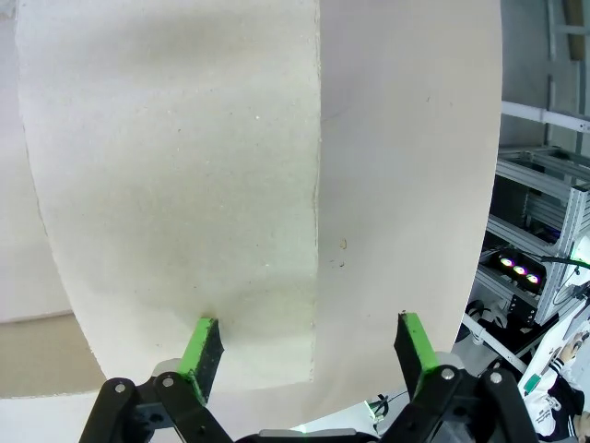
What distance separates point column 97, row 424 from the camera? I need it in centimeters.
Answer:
7.0
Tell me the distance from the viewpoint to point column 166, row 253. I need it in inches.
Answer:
4.8
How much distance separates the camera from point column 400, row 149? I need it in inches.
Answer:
11.6
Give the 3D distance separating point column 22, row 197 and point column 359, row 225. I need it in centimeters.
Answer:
29.1
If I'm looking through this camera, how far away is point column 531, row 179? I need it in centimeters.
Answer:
112.4
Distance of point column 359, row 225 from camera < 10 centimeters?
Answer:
No
